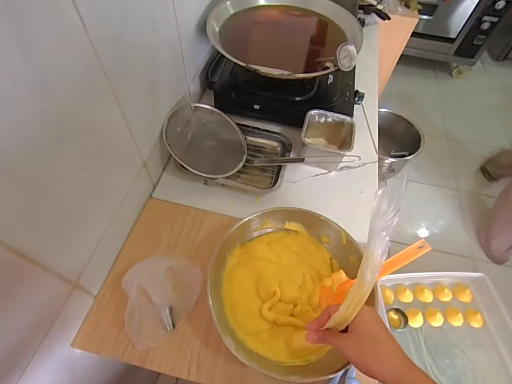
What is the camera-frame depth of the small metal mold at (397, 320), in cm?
66.8
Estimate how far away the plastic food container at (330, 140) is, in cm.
68.8
